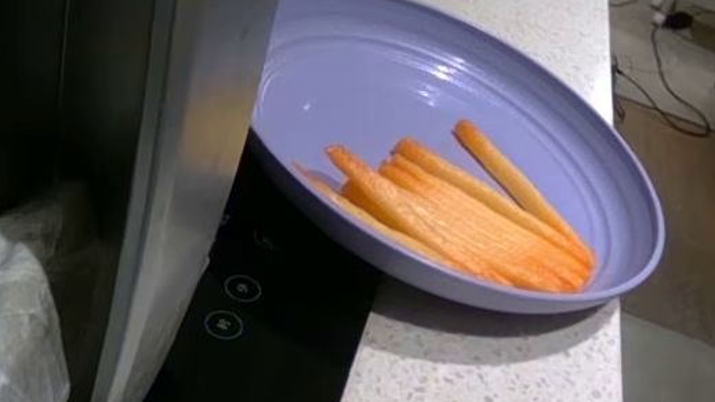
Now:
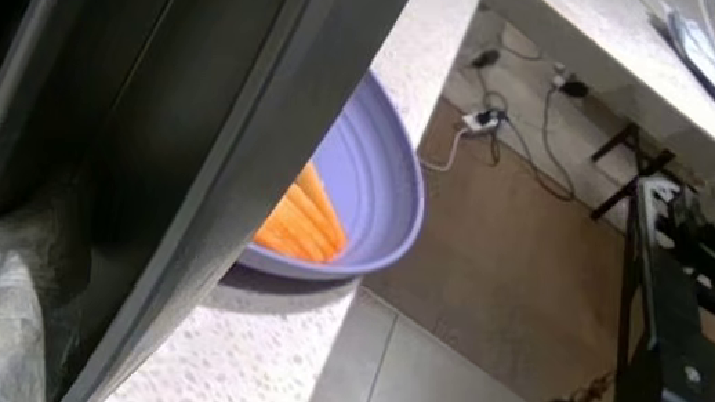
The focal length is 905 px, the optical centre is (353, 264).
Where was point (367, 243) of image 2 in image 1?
[614, 258]
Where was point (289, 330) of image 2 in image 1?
[576, 366]
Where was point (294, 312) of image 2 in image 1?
[574, 345]
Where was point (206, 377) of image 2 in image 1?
out of view
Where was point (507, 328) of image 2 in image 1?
[683, 281]
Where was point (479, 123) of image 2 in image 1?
hidden
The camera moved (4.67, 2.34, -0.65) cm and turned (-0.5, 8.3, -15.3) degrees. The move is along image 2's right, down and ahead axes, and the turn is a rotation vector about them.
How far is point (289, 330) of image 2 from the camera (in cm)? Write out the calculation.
Same point in image 1: (576, 366)
Lens distortion: small
Without the rotation = (576, 366) rotated by (0.5, -8.3, 15.3) degrees = (410, 393)
Parallax in x = 410 - 289 = 121 px
Pixels from centre = 410 - 353 = 57 px
Depth = (focal length * move right - pixels from centre * move ahead) / parallax = (905 * 4.67 - 57 * (-0.65)) / 121 = (4226.35 - (-37.05)) / 121 = 4263.4 / 121 = 35.2 cm
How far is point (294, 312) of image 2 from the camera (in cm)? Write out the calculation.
Same point in image 1: (574, 345)
Lens distortion: small
Without the rotation = (574, 345) rotated by (0.5, -8.3, 15.3) degrees = (413, 372)
Parallax in x = 413 - 294 = 119 px
Pixels from centre = 413 - 353 = 60 px
Depth = (focal length * move right - pixels from centre * move ahead) / parallax = (905 * 4.67 - 60 * (-0.65)) / 119 = (4226.35 - (-39)) / 119 = 4265.35 / 119 = 35.8 cm
